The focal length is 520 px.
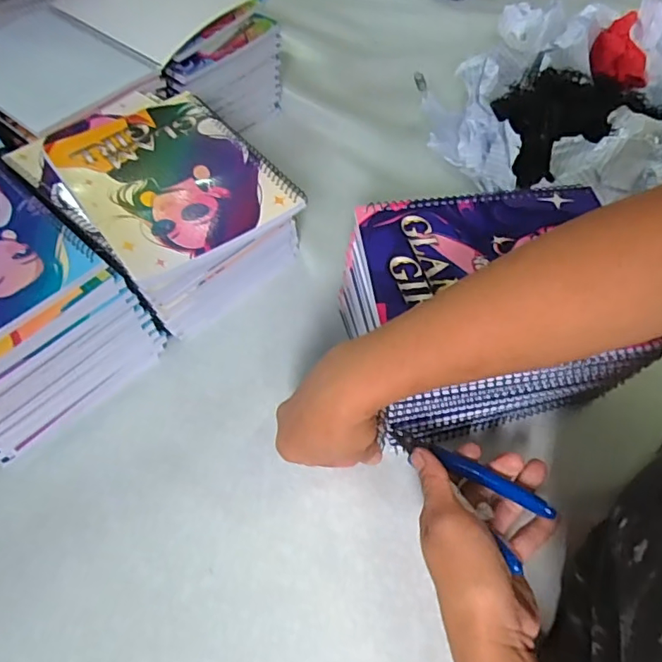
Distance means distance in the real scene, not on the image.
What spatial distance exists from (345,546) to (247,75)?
0.532m

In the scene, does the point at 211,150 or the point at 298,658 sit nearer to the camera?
the point at 298,658

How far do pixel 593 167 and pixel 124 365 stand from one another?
0.482m

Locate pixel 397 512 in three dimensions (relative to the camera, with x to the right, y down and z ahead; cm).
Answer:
(5.0, 13.7, 39.4)

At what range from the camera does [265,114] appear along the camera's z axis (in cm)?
66.9

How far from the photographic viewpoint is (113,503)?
400 millimetres

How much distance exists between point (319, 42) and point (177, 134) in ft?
1.374

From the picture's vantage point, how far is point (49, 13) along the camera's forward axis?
60.2cm

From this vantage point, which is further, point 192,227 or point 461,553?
point 192,227

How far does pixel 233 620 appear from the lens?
14.01 inches

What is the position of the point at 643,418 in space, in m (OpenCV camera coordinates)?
(0.259, 0.072, 0.433)

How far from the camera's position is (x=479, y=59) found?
599 mm

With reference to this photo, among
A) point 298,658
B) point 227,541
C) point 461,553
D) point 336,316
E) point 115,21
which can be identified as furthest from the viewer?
point 115,21

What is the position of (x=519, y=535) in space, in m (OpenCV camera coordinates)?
(0.126, 0.137, 0.350)

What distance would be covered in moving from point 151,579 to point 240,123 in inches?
20.33

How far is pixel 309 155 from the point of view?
0.632 metres

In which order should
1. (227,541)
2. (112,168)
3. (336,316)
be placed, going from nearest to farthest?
(227,541) → (112,168) → (336,316)

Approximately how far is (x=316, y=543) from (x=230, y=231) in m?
0.244

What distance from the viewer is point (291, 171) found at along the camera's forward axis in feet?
2.020

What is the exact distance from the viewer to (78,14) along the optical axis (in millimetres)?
602

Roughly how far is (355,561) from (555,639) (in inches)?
5.39

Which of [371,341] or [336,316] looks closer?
[371,341]

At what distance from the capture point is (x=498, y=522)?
0.355 meters
